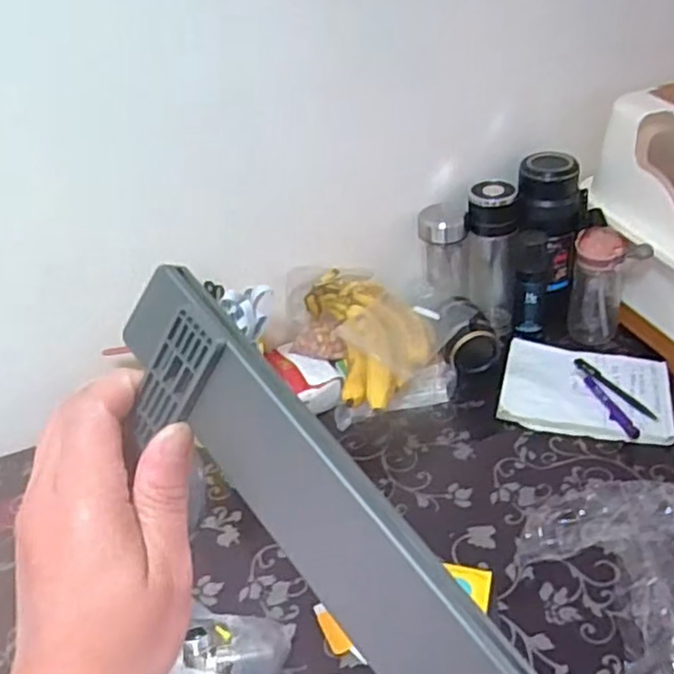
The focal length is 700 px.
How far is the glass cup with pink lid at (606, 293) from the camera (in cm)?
97.2
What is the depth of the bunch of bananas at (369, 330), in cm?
90.5
